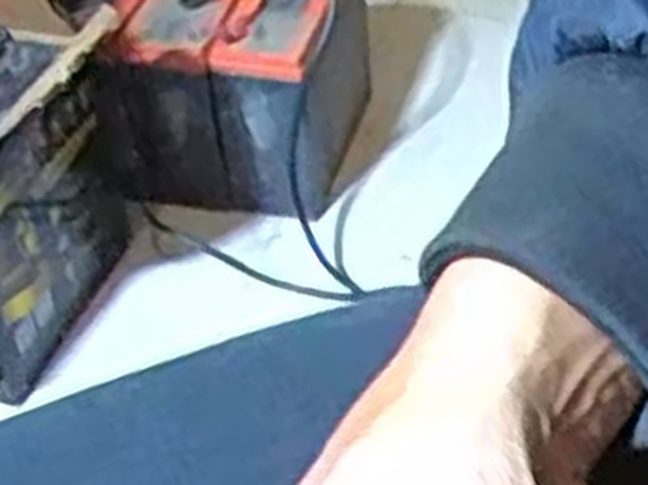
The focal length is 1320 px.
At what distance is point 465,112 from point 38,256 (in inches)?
16.67

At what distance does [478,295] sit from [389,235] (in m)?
0.786

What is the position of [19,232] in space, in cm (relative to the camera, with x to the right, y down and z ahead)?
(-21.0, -0.7, 91.4)

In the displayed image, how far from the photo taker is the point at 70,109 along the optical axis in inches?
36.55

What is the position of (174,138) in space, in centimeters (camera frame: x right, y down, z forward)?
(-12.1, -8.4, 106.3)

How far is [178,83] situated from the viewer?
102.0 cm

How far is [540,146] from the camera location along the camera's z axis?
31.8 cm

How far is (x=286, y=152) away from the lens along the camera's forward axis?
107.6 centimetres

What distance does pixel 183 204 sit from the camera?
1.112m

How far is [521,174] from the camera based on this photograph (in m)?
0.315

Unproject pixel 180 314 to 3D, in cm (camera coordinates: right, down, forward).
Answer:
(-11.2, 5.6, 102.7)

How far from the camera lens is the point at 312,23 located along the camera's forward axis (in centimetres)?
101.6

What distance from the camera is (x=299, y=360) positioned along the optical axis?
1.463 ft

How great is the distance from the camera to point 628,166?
0.312 meters
